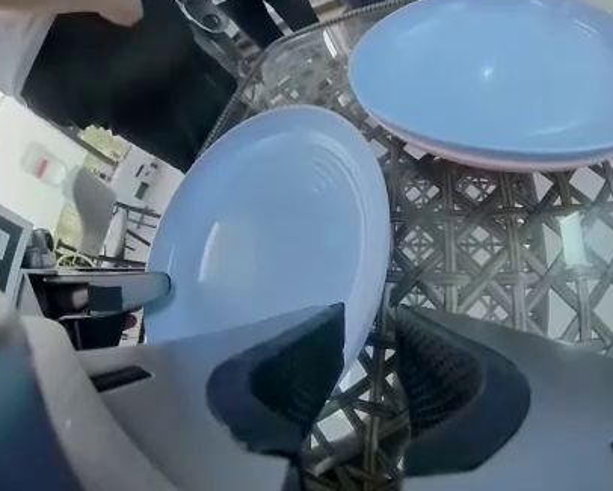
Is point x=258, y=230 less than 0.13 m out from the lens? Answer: No
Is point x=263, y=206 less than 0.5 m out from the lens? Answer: Yes
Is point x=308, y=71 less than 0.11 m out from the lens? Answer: No
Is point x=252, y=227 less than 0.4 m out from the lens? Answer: Yes
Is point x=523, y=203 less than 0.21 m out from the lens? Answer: Yes
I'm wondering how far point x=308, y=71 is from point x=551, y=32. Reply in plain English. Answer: Estimated: 0.305 m.
